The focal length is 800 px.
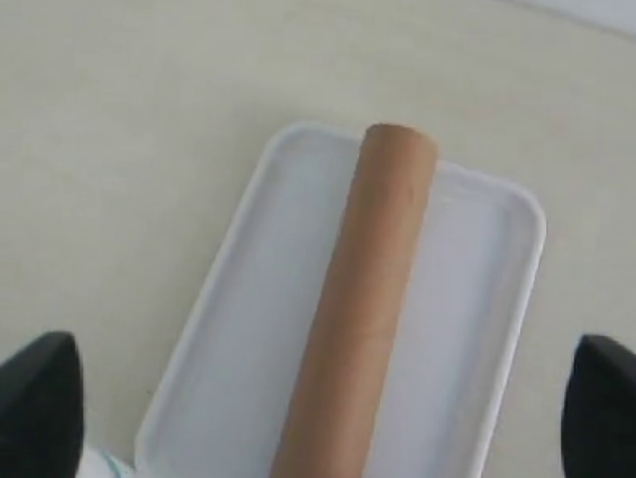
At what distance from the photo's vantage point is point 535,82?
571mm

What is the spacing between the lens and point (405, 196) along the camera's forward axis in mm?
492

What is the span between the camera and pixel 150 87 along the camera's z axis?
1.950 ft

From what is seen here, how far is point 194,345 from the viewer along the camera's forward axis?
0.519 meters

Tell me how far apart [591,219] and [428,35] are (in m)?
0.182

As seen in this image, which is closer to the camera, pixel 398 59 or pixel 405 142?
pixel 405 142

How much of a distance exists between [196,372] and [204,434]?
0.038 meters

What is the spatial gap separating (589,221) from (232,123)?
10.11 inches

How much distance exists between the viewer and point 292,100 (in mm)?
582

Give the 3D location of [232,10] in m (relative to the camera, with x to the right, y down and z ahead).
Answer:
(-0.067, -0.177, 0.614)

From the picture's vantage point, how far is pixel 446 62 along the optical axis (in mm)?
583

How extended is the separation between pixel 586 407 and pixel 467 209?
44.1cm

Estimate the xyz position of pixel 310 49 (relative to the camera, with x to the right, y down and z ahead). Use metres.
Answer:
(-0.006, -0.142, 0.596)

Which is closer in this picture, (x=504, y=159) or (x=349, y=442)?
(x=349, y=442)

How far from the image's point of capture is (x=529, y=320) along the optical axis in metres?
0.512

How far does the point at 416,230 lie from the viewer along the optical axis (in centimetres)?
50.2

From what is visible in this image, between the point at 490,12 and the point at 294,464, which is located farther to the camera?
the point at 490,12

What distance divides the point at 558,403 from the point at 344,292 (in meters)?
0.365

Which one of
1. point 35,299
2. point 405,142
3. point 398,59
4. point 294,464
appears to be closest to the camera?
point 294,464

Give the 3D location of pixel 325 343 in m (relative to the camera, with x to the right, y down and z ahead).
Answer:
(0.004, 0.060, 0.469)

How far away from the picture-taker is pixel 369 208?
490 millimetres

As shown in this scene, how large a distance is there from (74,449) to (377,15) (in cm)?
54.1

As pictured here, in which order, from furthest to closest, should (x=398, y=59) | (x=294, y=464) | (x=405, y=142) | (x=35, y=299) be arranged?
1. (x=398, y=59)
2. (x=35, y=299)
3. (x=405, y=142)
4. (x=294, y=464)
